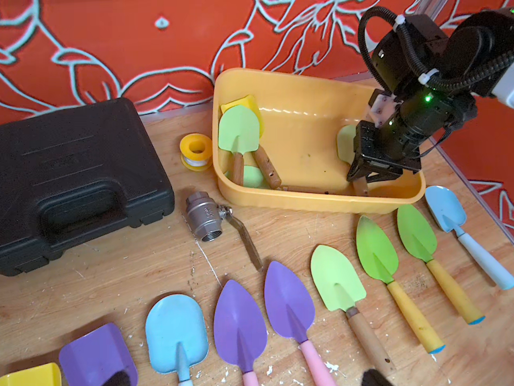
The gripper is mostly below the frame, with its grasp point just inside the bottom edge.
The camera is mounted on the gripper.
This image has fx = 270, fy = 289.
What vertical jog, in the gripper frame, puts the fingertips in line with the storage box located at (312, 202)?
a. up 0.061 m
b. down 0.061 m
b. down 0.061 m
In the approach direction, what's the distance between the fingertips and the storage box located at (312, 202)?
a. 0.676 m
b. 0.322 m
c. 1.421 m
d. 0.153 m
b. 0.322 m
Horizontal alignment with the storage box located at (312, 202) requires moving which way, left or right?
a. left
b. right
b. right
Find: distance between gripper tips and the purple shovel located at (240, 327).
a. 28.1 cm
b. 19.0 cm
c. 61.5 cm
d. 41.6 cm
a. 28.1 cm
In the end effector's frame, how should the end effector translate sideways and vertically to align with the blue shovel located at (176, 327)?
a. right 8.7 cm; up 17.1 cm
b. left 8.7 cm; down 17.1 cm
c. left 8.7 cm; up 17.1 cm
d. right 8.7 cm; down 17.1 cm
b. left 8.7 cm; down 17.1 cm
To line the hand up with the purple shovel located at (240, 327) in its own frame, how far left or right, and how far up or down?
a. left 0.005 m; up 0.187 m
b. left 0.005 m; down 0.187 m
b. left 0.005 m; down 0.187 m
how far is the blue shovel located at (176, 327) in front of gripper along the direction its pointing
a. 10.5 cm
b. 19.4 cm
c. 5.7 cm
b. 19.4 cm
